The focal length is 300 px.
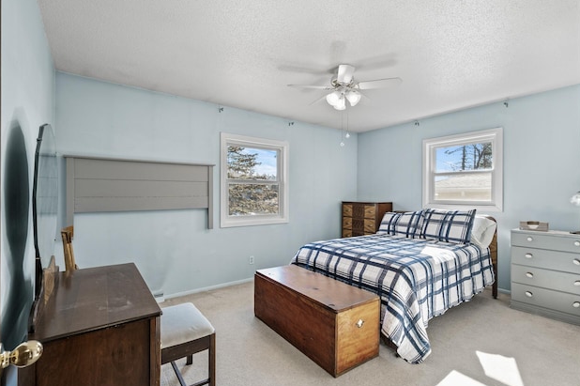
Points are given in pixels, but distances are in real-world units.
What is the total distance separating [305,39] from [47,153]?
6.05 feet

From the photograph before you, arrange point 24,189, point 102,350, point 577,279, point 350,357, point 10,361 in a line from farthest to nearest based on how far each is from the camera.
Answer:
point 577,279 → point 350,357 → point 24,189 → point 102,350 → point 10,361

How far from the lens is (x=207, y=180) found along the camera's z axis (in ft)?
12.5

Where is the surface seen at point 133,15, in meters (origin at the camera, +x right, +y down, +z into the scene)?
(-1.06, -1.20, 2.02)

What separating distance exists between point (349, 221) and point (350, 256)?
227 cm

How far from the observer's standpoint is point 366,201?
5.46 meters

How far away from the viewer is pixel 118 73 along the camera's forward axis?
116 inches

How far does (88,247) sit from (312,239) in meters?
3.08

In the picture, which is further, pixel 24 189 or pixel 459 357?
pixel 459 357

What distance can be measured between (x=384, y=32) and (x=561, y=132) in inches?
103

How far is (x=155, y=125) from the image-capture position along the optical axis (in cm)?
346

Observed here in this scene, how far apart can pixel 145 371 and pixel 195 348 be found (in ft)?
1.90

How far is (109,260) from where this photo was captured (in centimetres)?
316

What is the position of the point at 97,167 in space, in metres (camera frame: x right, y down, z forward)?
(-1.98, -0.26, 3.07)

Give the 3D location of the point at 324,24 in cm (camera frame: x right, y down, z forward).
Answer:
(24, -118, 209)

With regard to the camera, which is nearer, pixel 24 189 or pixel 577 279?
pixel 24 189

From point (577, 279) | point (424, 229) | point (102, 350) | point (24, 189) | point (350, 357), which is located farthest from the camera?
point (424, 229)

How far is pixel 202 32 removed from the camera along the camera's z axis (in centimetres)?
222

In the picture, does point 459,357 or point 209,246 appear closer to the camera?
point 459,357

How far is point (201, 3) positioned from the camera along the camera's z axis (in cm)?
190

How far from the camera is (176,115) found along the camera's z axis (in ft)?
11.8

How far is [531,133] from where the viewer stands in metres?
3.50

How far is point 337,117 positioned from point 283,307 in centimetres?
302
